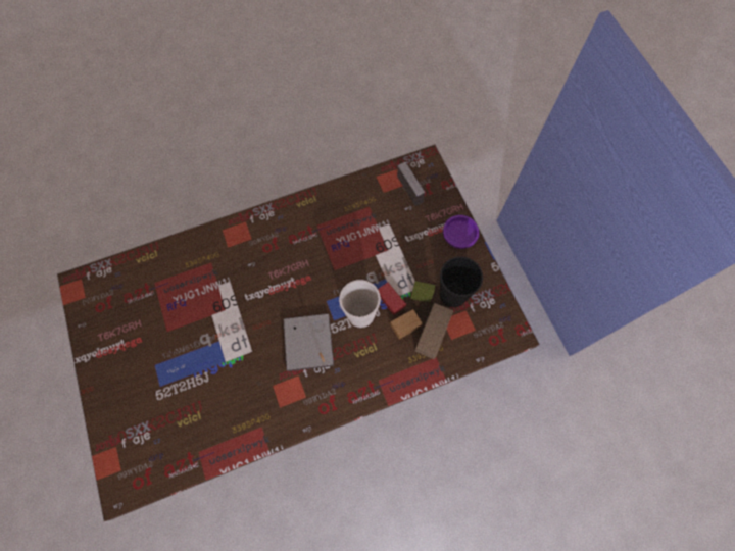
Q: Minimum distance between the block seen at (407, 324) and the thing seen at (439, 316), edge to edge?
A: ~0.7 cm
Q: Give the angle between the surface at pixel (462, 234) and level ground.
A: ~0 deg
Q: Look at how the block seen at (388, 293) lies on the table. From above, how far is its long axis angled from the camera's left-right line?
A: ~54 deg
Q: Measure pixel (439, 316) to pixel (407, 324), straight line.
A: ~6.5 cm
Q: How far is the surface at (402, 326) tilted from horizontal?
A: ~1 deg
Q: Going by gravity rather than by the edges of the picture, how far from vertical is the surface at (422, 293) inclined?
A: ~2 deg
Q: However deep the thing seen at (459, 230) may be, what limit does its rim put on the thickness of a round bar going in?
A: ~6.8 cm
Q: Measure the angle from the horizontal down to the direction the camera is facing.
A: ~69 deg
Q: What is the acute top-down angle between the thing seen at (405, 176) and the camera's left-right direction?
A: ~63 deg
